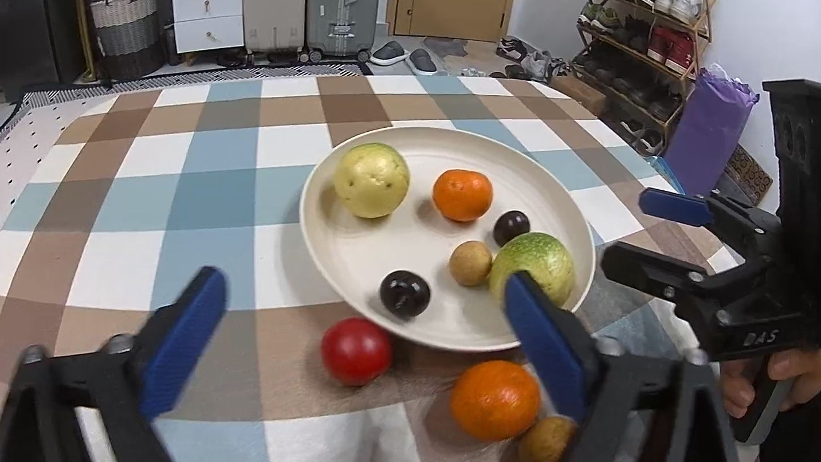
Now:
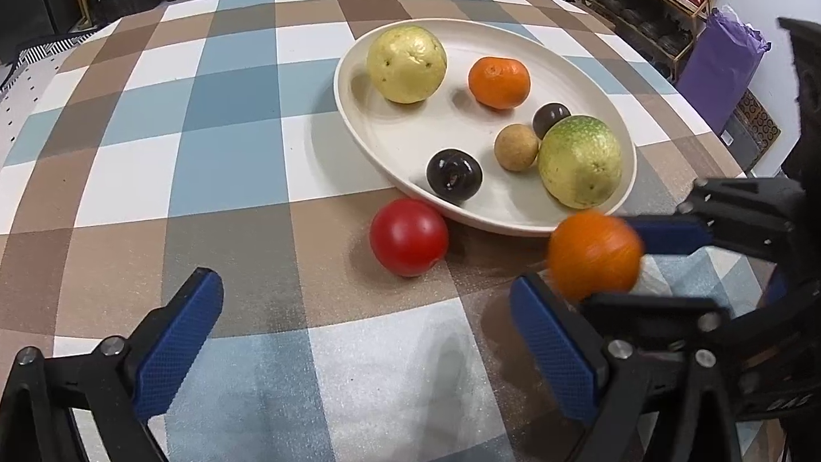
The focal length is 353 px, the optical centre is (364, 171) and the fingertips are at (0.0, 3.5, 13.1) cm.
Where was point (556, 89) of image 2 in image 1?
[523, 191]
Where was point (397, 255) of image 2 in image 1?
[343, 368]
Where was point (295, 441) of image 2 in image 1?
out of view
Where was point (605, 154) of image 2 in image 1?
[552, 275]
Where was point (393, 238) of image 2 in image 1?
[340, 353]
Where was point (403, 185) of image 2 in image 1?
[352, 305]
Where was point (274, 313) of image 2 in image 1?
[236, 405]
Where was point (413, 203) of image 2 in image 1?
[360, 323]
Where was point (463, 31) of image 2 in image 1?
[435, 137]
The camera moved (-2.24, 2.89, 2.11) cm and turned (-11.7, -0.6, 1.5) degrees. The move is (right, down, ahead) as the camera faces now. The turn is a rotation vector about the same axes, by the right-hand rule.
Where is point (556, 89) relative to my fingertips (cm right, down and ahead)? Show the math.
Same point in image 1: (523, 191)
Lens distortion: too large to triangulate
Depth by eye: about 27.1 cm
Right of the camera: about 16.9 cm
Down from the camera: about -7.2 cm
From the fingertips = (right, down, depth) - fingertips = (16.9, -7.2, 27.1) - (0.0, 3.5, 13.1) = (16.9, -10.7, 14.0) cm
Between the fingers? no
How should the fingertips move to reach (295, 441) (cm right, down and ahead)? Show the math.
Same point in image 1: out of view, so can't triangulate
Depth by eye: about 11.5 cm
Right of the camera: about -2.9 cm
Down from the camera: about 11.5 cm
From the fingertips = (right, down, depth) - fingertips = (-2.9, 11.5, 11.5) - (0.0, 3.5, 13.1) = (-2.9, 8.0, -1.6) cm
Between the fingers? no
